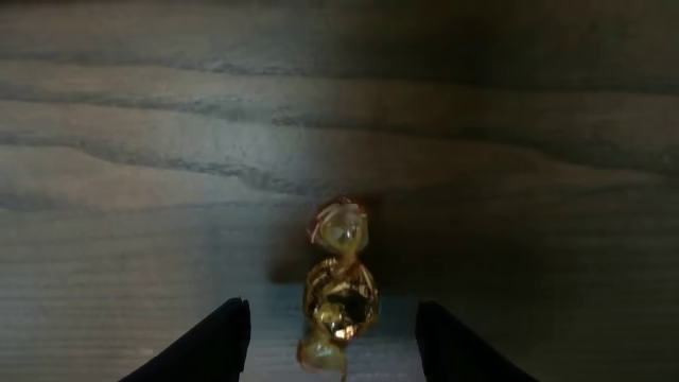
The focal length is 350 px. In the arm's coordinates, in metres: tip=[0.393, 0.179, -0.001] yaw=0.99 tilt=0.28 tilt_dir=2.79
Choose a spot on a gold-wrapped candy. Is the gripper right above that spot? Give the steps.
Gold-wrapped candy: at (340, 287)
Going straight down, the gripper lands at: (338, 301)
Error right in the image ~ 0.001 m
Error up in the image ~ 0.006 m
Image right, in the arm's axes = (cos(yaw), sin(yaw)) = (cos(0.99), sin(0.99)) = (0.549, 0.836)
Image up, in the arm's axes = (-sin(yaw), cos(yaw)) = (-0.836, 0.549)
Move = error right * image right + error up * image up = 0.001 * (0.549, 0.836) + 0.006 * (-0.836, 0.549) = (-0.004, 0.004) m
Goal = tip + move = (0.393, 0.179) + (-0.004, 0.004) = (0.389, 0.183) m
Length of the move = sqrt((-0.004)**2 + 0.004**2) = 0.006 m
Lined up (within 0.02 m)? 0.006 < 0.02, so yes
